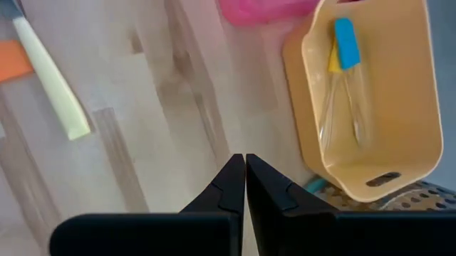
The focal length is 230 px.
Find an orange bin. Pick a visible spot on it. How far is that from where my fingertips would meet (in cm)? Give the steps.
Where the fingertips would meet: pixel (249, 165), depth ≈ 10.9 cm
Orange bin: pixel (370, 92), depth ≈ 30.7 cm
Ahead = object depth - fingertip depth = 30.7 - 10.9 = 19.8 cm
Right of the fingertips ≈ 18.2 cm
Down from the fingertips ≈ -6.4 cm
Straight-line distance = √(ahead² + right² + down²) = √(19.8² + 18.2² + (-6.4)²) = 27.6 cm
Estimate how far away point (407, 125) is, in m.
0.273
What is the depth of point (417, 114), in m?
0.264
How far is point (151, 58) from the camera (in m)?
0.231
